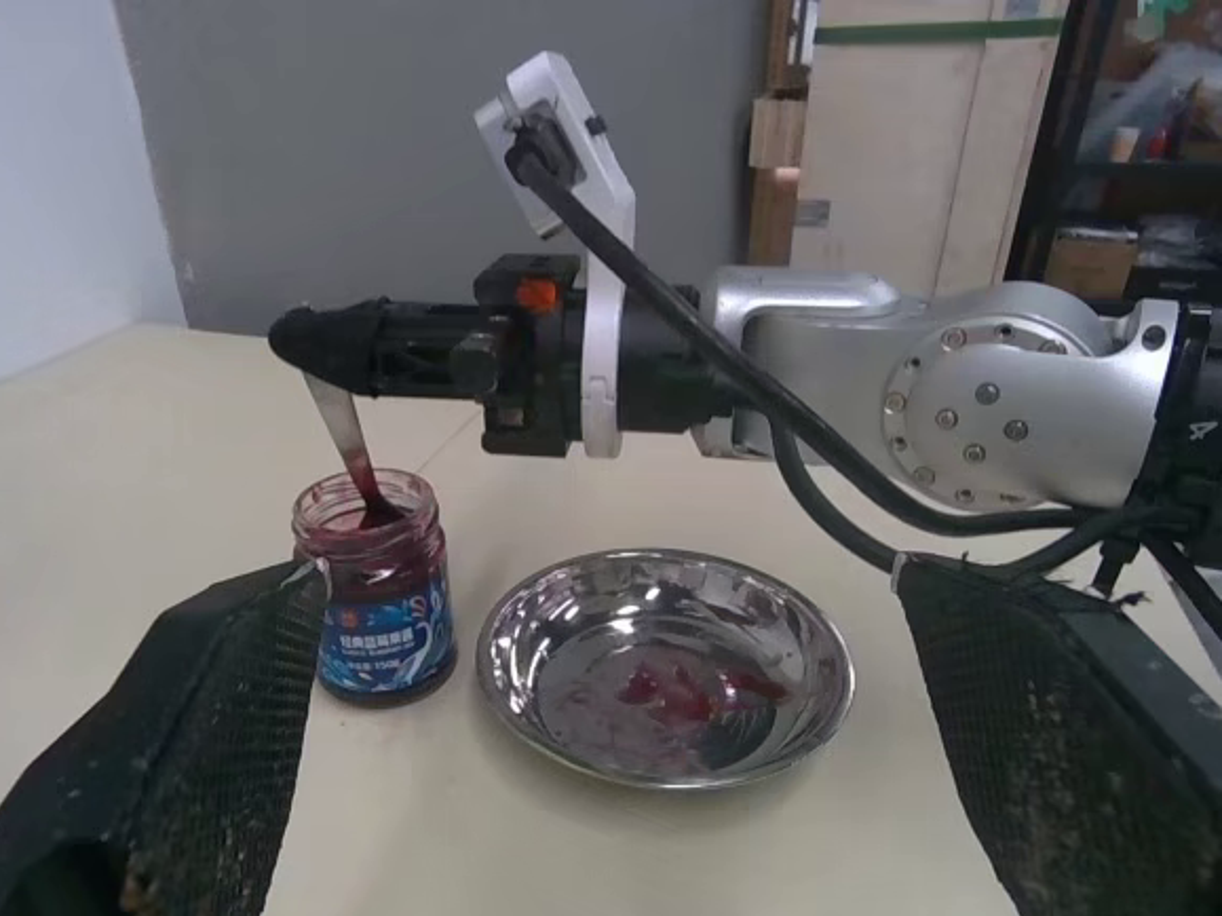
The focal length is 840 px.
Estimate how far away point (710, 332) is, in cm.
20.2
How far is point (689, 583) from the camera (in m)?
0.36
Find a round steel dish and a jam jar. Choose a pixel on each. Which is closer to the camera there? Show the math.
Round steel dish: pixel (505, 644), depth: about 33.1 cm
Jam jar: pixel (376, 587), depth: about 29.5 cm
Compare the depths: 29.5 < 33.1
Answer: jam jar
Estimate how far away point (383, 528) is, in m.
0.29
